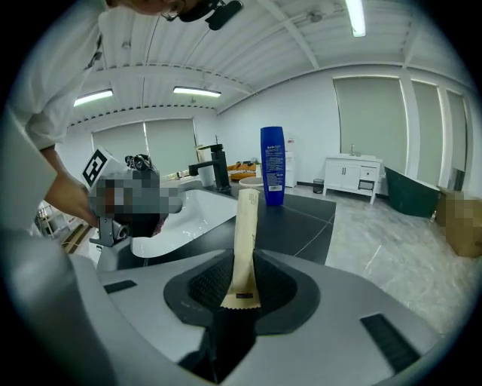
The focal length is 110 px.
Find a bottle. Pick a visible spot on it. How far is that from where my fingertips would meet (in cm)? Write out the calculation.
Where the fingertips would meet: at (236, 246), depth ≈ 10.7 cm
Bottle: at (273, 176), depth ≈ 25.4 cm
Ahead = object depth - fingertip depth = 25.4 - 10.7 = 14.7 cm
Right of the fingertips ≈ 7.6 cm
Down from the fingertips ≈ -9.3 cm
Total distance = √(ahead² + right² + down²) = √(14.7² + 7.6² + (-9.3)²) = 19.0 cm
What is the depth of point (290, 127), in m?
2.549
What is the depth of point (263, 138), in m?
0.234
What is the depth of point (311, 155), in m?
2.451
